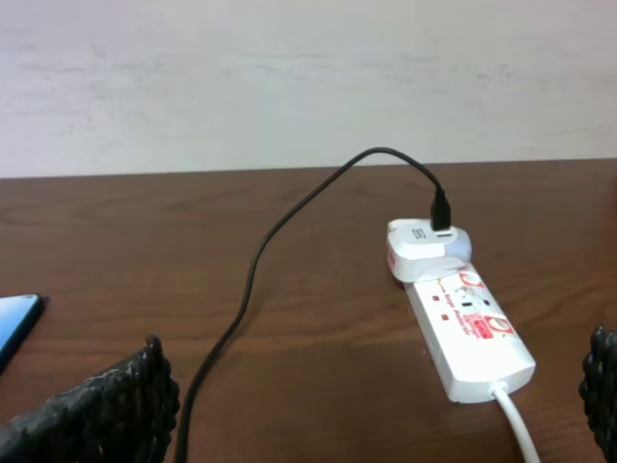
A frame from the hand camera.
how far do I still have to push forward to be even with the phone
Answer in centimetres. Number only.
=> 19.0
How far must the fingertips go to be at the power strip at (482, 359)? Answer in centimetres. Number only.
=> 21.5
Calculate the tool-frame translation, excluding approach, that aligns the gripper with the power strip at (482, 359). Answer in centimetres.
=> right: 7.7, down: 12.9
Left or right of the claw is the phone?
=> left
